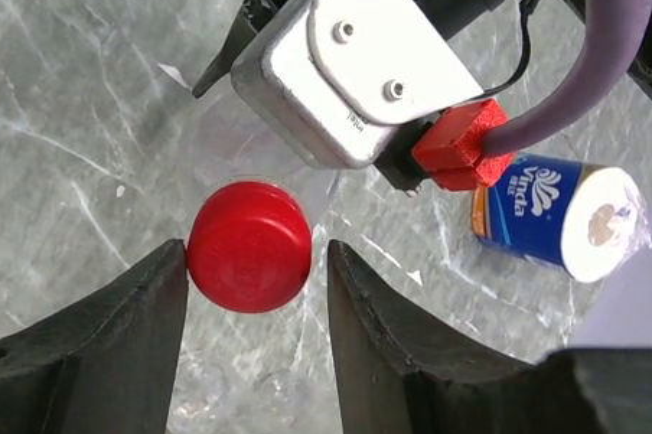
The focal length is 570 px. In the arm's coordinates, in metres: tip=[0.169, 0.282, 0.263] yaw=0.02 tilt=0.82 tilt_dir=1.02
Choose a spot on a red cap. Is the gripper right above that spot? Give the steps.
Red cap: at (250, 245)
Where the gripper would land: (254, 254)
Error right in the picture ≈ -0.003 m
Error up in the picture ≈ 0.004 m
Picture right, in the arm's axes = (cos(yaw), sin(yaw)) = (cos(0.02), sin(0.02)) = (1.000, 0.020)
Picture up, in the arm's axes = (-sin(yaw), cos(yaw)) = (-0.020, 1.000)
Move = error right * picture right + error up * picture up = -0.003 * (1.000, 0.020) + 0.004 * (-0.020, 1.000) = (-0.003, 0.004) m
Goal = tip + move = (0.169, 0.282) + (-0.003, 0.004) = (0.166, 0.286) m
Length of the move = sqrt((-0.003)^2 + 0.004^2) = 0.005 m
Lined up (within 0.02 m)? 0.005 < 0.02, so yes
